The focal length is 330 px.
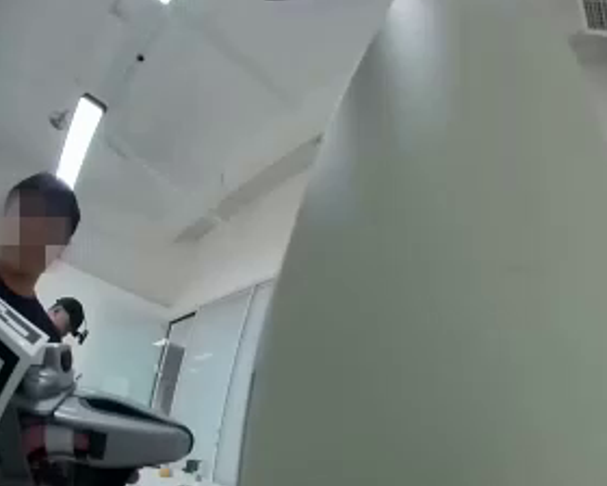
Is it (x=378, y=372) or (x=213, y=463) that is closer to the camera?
(x=378, y=372)

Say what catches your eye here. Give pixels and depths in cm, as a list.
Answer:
- board (467, 352): 5.1 cm

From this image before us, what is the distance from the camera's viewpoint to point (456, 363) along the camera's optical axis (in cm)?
5.1

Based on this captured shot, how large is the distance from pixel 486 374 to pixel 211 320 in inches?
127.59

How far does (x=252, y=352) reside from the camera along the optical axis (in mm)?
2321

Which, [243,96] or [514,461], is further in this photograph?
[243,96]

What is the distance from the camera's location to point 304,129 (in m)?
2.891

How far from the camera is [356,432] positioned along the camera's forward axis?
54 mm

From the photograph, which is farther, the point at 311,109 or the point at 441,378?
the point at 311,109

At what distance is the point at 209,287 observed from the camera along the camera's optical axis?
3.535m

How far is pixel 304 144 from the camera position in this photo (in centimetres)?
304.4

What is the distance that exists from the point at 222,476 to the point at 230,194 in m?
2.650

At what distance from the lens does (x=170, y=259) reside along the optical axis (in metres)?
4.421

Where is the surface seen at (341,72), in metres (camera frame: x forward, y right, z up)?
(2.477, 0.196, 1.231)

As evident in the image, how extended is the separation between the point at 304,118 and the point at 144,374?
3.014m

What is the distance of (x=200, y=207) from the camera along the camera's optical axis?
3.998 metres

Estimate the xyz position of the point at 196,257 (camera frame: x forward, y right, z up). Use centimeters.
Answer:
(435.9, -130.6, -13.2)
